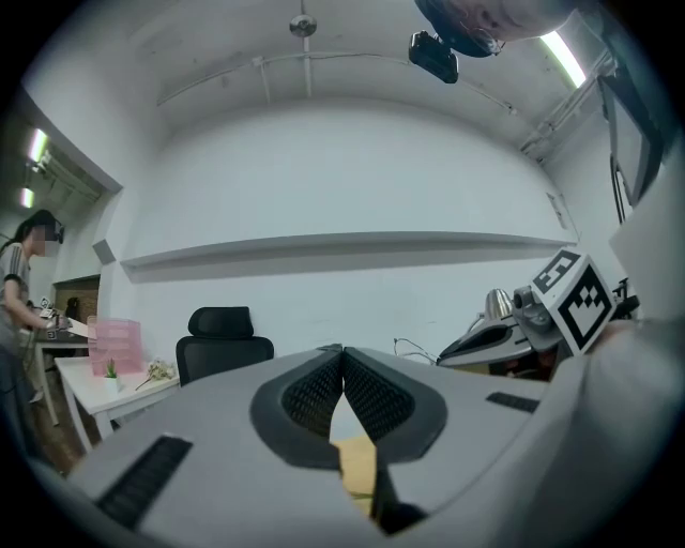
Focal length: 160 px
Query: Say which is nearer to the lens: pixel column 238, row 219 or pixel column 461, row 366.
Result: pixel column 461, row 366
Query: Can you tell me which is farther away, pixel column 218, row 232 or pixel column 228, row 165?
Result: pixel column 228, row 165
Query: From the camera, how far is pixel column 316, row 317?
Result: approximately 0.795 m
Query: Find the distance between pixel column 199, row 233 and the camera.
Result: approximately 0.707 m
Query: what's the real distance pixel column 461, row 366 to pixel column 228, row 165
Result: approximately 1.399 m
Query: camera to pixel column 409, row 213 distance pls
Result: approximately 0.814 m
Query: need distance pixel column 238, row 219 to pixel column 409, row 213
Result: approximately 0.913 m
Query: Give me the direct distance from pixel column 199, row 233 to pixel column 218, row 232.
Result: approximately 0.139 m
